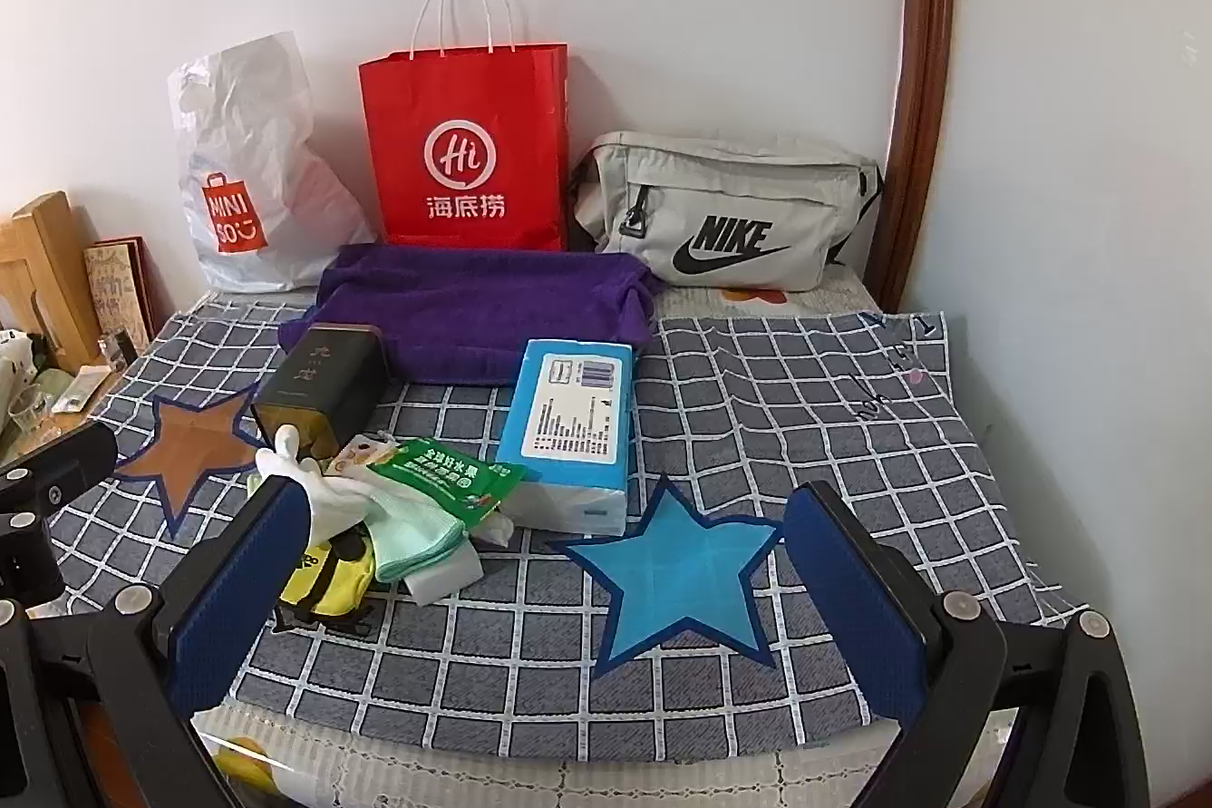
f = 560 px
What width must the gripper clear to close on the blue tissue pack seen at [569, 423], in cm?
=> 9.1 centimeters or so.
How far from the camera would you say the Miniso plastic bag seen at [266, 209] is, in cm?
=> About 58.3 centimeters.
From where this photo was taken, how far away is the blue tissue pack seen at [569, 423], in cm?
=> Depth: 39.6 centimeters.
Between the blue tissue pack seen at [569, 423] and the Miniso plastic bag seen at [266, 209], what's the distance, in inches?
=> Around 17.3 inches.
